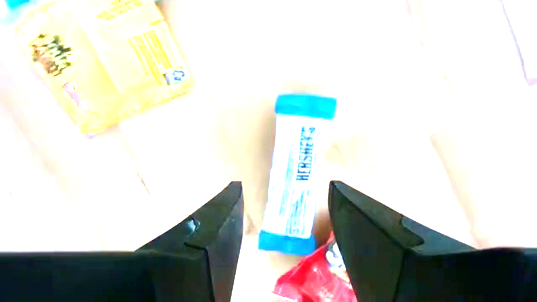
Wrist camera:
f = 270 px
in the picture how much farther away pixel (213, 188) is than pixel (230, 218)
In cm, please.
10.0 centimeters
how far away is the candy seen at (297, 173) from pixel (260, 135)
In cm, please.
3.3 centimeters
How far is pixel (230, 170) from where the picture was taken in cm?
17.2 centimeters
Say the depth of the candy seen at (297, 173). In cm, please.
15.2 centimeters
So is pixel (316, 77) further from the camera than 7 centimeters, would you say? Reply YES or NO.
YES
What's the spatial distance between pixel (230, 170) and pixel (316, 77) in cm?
7.6 centimeters
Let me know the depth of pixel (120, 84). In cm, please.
15.5 centimeters
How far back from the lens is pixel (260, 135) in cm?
16.6 centimeters
